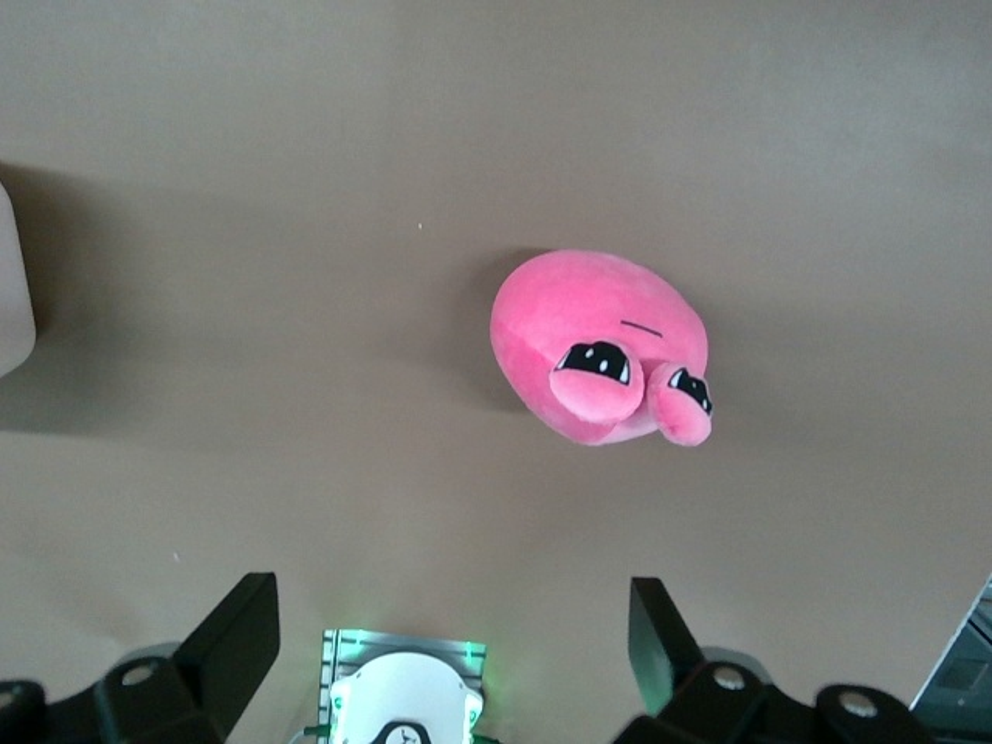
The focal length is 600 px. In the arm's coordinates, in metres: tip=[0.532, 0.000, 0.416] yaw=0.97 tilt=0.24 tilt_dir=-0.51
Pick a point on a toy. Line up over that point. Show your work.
Toy: pixel (597, 340)
Going straight down, the gripper lands at: (472, 280)
Error right in the image ≈ 0.089 m
Error up in the image ≈ -0.014 m
Image right, in the arm's axes = (cos(yaw), sin(yaw)) = (cos(0.97), sin(0.97)) = (0.565, 0.825)
Image up, in the arm's axes = (-sin(yaw), cos(yaw)) = (-0.825, 0.565)
Move = error right * image right + error up * image up = 0.089 * (0.565, 0.825) + (-0.014) * (-0.825, 0.565) = (0.062, 0.066) m
Goal = tip + move = (0.532, 0.000) + (0.062, 0.066) = (0.594, 0.066) m
Length of the move = sqrt(0.062^2 + 0.066^2) = 0.091 m
Lined up before the move (within 0.02 m)? 0.091 >= 0.02, so no
